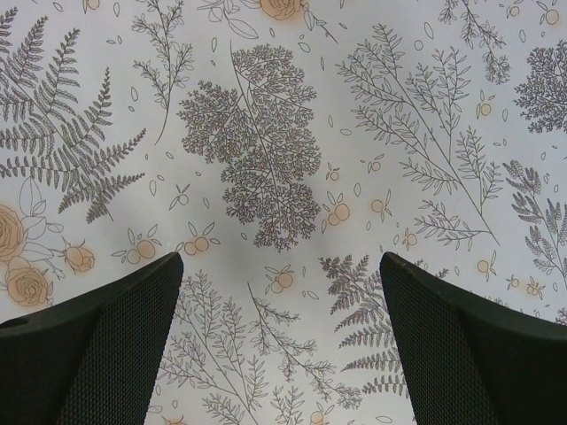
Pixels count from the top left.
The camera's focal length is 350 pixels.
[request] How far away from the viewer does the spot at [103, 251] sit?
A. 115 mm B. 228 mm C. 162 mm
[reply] B.
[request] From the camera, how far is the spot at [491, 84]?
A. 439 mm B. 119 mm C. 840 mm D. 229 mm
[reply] D.
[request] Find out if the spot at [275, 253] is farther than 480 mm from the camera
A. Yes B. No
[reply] B.
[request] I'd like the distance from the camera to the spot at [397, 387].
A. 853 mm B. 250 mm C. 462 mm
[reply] B.
